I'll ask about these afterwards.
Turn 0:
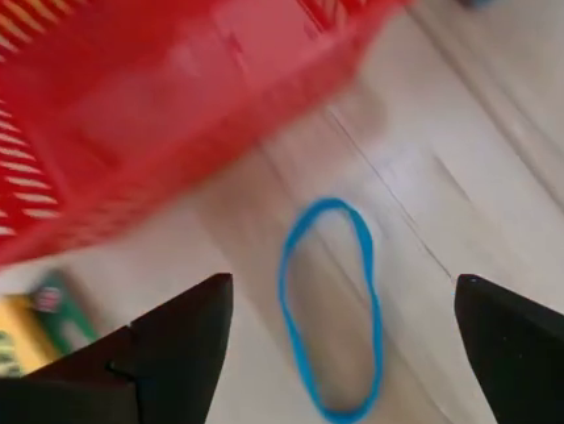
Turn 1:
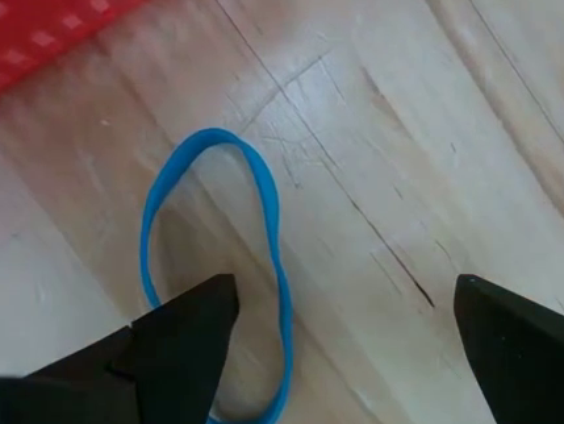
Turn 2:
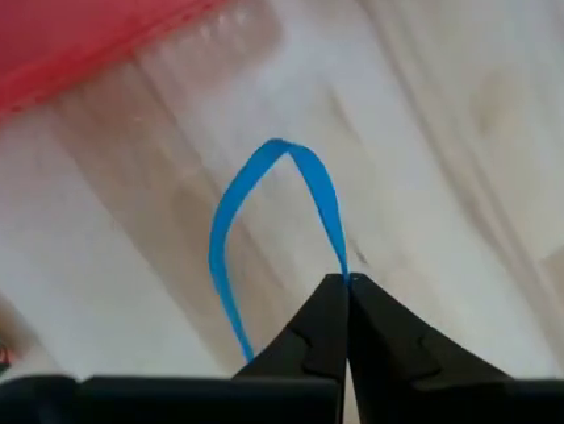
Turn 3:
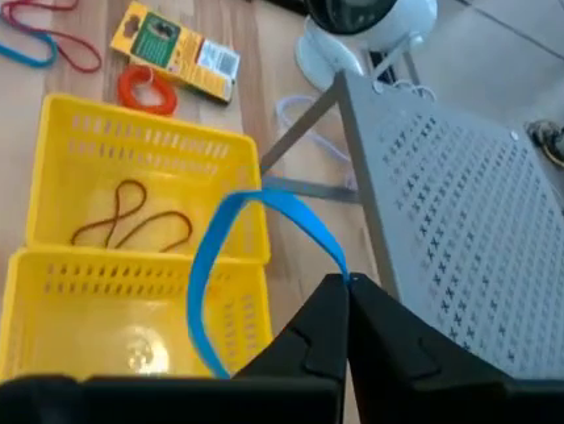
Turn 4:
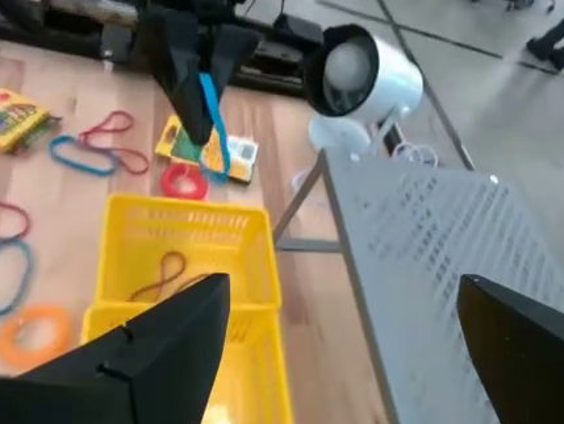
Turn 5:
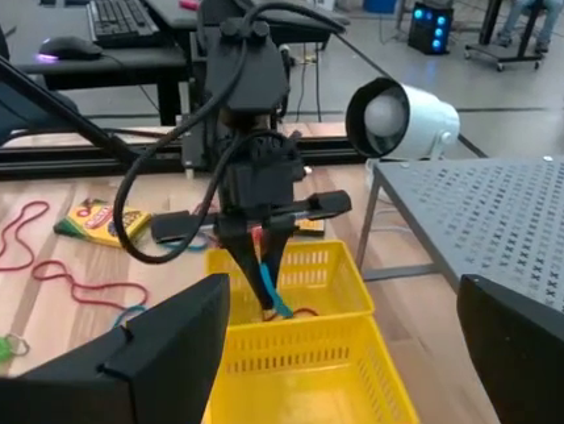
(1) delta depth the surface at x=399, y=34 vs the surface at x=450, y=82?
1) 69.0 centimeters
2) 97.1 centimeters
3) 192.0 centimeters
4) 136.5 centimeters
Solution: 4) 136.5 centimeters
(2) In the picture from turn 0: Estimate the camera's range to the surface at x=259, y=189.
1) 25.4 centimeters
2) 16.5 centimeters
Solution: 2) 16.5 centimeters
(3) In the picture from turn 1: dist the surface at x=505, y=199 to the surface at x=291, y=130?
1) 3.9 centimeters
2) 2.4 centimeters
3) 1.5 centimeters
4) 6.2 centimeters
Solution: 4) 6.2 centimeters
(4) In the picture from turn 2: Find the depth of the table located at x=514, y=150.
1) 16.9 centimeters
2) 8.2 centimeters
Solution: 1) 16.9 centimeters
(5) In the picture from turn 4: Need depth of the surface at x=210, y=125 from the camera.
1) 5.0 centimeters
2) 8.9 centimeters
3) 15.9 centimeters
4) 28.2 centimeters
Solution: 4) 28.2 centimeters
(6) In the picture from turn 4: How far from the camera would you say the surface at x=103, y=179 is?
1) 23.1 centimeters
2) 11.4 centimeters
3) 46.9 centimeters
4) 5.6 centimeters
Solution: 3) 46.9 centimeters
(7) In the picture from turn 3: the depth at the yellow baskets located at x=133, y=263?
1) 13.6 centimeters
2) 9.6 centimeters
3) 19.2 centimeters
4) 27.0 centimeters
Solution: 4) 27.0 centimeters
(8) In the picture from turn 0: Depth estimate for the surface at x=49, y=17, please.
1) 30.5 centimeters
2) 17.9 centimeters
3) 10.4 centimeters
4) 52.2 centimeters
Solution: 2) 17.9 centimeters
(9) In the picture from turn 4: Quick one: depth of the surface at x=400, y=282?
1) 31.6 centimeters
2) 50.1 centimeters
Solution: 1) 31.6 centimeters
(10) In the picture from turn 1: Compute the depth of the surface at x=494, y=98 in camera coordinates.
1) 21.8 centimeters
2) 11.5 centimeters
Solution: 2) 11.5 centimeters
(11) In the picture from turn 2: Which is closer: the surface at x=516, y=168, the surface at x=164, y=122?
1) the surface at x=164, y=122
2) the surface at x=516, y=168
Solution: 1) the surface at x=164, y=122
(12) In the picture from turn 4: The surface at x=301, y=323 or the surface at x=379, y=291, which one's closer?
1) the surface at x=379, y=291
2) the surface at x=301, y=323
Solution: 1) the surface at x=379, y=291
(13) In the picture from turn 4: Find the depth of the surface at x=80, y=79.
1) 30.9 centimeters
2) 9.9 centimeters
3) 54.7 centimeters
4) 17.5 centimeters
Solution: 3) 54.7 centimeters
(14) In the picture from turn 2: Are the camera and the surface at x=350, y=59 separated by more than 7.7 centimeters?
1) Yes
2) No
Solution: 1) Yes
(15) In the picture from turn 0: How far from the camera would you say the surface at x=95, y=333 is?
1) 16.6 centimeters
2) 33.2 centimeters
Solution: 1) 16.6 centimeters
